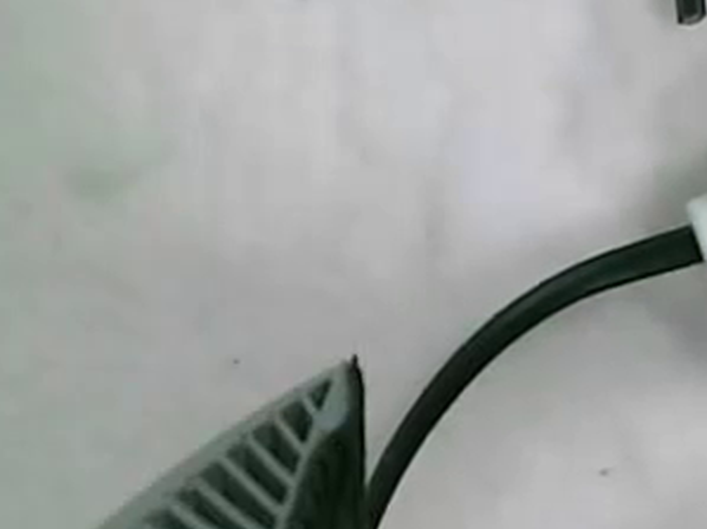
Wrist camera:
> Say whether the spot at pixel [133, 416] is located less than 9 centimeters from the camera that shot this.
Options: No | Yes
No
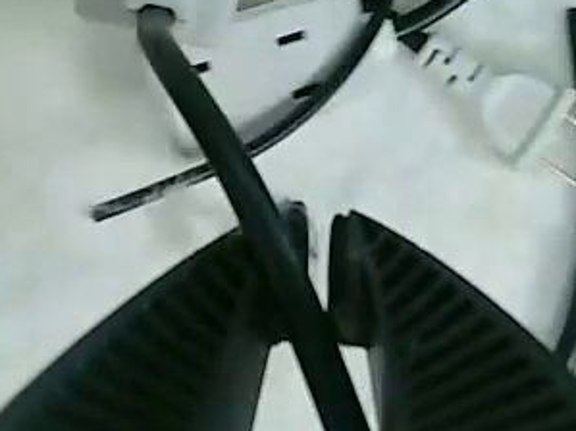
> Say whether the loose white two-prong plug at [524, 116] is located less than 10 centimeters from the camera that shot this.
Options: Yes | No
No
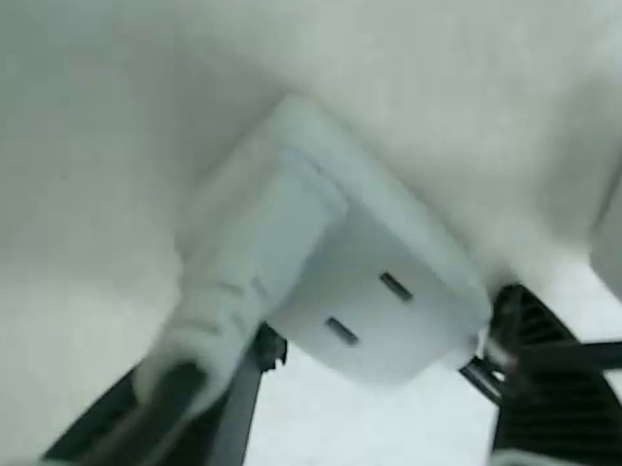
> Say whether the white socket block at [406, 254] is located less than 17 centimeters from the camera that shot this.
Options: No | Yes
Yes
